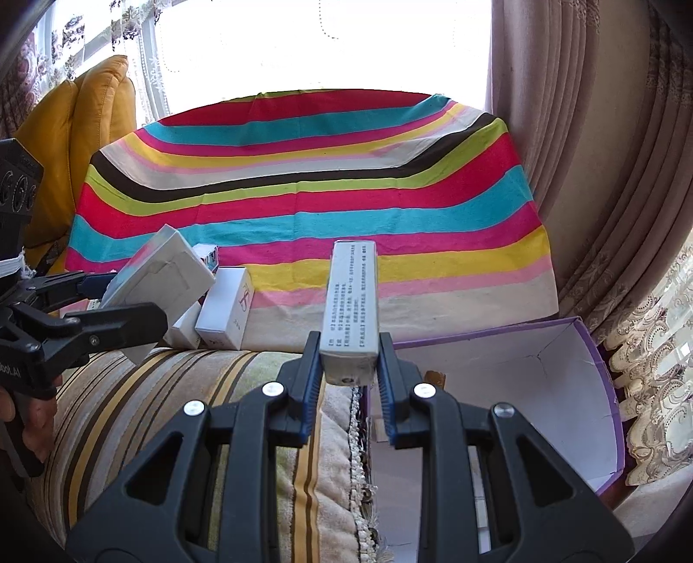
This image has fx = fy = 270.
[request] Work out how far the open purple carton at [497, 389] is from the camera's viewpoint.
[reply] approximately 12.1 inches
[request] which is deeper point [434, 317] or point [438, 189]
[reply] point [438, 189]
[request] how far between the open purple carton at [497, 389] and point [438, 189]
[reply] approximately 13.9 inches
